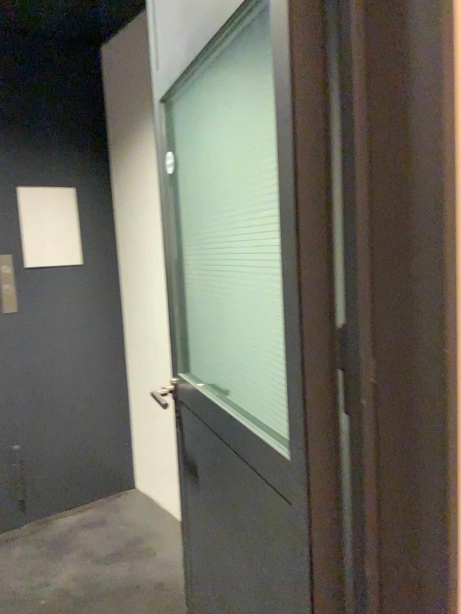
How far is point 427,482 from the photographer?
0.69 metres

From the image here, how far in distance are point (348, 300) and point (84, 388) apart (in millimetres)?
2472

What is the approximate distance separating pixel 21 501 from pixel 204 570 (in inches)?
69.0

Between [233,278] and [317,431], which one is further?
[233,278]

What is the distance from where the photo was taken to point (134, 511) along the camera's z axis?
2.84m

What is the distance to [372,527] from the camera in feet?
2.52

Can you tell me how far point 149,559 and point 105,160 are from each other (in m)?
2.12

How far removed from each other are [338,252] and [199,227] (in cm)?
54

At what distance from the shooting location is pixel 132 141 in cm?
253

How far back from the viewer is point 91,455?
3.01m

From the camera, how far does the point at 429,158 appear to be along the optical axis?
0.64 metres

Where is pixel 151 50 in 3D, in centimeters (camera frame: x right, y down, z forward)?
(-22, -70, 139)

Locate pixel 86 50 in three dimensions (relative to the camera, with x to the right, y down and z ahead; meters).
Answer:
(-0.80, -1.41, 2.82)

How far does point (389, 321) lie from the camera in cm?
71

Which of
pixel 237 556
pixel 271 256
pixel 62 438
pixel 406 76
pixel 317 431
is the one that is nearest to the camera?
pixel 406 76

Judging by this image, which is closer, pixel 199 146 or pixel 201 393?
pixel 199 146

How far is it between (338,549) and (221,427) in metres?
0.41

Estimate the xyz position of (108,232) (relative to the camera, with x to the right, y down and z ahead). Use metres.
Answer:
(-0.72, -0.42, 2.96)

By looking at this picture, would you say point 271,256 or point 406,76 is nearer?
point 406,76

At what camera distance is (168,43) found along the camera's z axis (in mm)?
1298

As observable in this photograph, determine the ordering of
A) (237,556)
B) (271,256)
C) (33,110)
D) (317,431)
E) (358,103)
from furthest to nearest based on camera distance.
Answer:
(33,110)
(237,556)
(271,256)
(317,431)
(358,103)

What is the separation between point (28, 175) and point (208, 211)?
6.24ft

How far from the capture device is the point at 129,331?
295 centimetres
